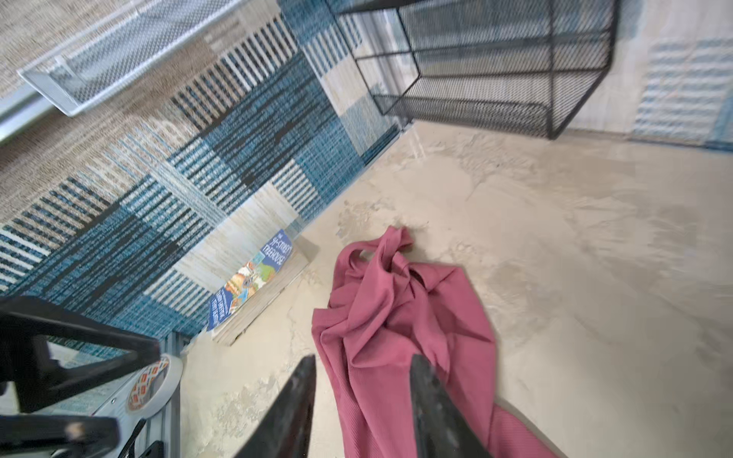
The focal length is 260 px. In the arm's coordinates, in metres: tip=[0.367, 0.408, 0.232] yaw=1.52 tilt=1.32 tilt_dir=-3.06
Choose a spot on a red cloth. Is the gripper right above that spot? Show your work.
Red cloth: pixel (403, 309)
Going straight down, the gripper lands: below the picture
Gap right in the picture ≈ -0.036 m
Gap up in the picture ≈ 0.133 m
Picture right, in the arm's axes = (cos(yaw), sin(yaw)) = (cos(1.52), sin(1.52)) = (0.051, 0.999)
Picture up, in the arm's axes = (-sin(yaw), cos(yaw)) = (-0.999, 0.051)
Move = gap right * picture right + gap up * picture up = -0.036 * (0.051, 0.999) + 0.133 * (-0.999, 0.051) = (-0.135, -0.029) m
New position = tip + move = (0.367, 0.408) + (-0.135, -0.029) = (0.232, 0.379) m
Distance to move = sqrt((-0.135)^2 + (-0.029)^2) = 0.138 m
Lined up (within 0.02 m)? 0.138 >= 0.02, so no
